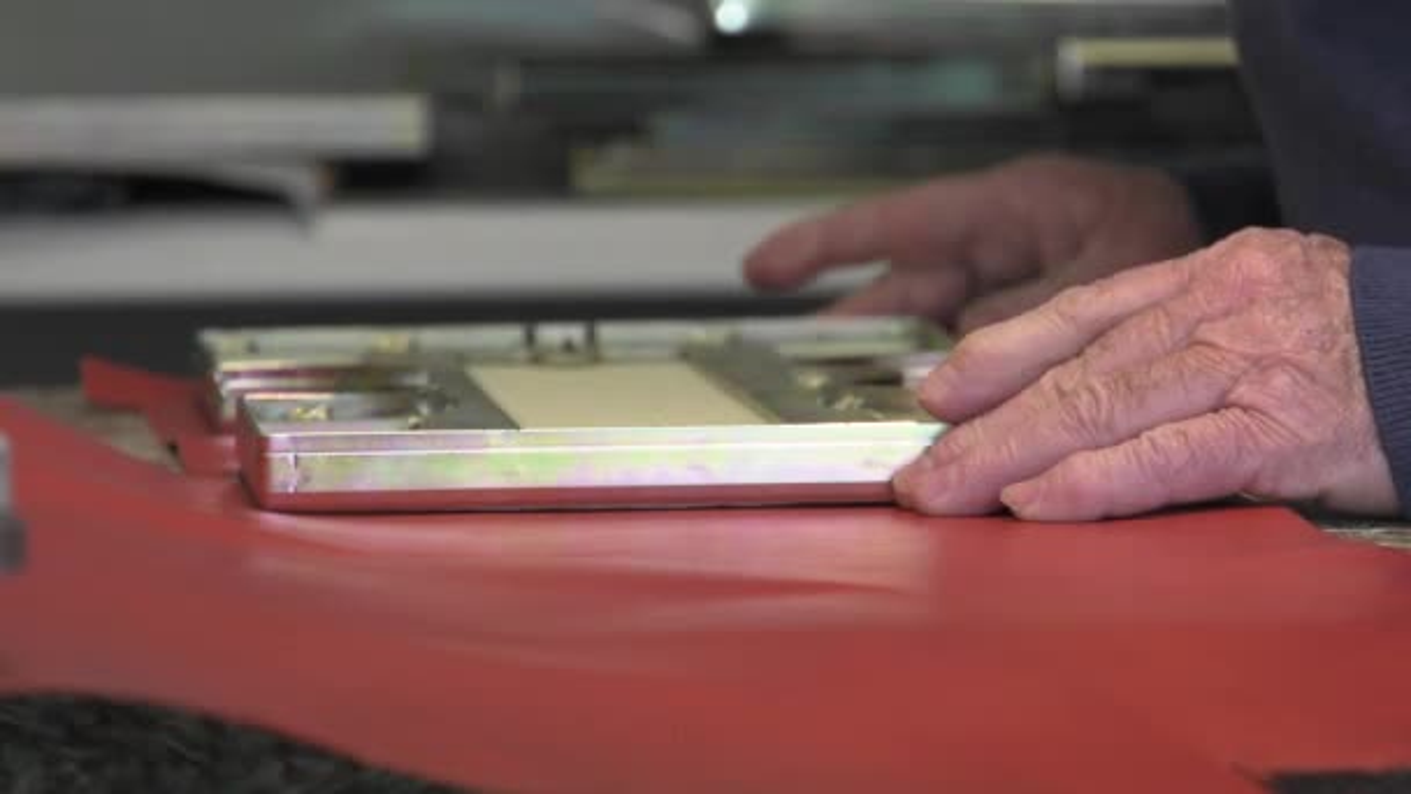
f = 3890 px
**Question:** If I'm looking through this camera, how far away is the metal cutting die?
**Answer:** 1.033m.

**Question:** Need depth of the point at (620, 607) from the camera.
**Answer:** I'd say 0.895m.

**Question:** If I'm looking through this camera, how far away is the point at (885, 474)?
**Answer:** It's about 1.018m away.

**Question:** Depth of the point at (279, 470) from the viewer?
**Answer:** The camera is 0.982m from the point at (279, 470).

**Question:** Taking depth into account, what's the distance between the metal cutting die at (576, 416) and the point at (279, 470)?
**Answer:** It comes to 0.091m.

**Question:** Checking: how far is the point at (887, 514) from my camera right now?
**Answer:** The camera is 1.009m from the point at (887, 514).

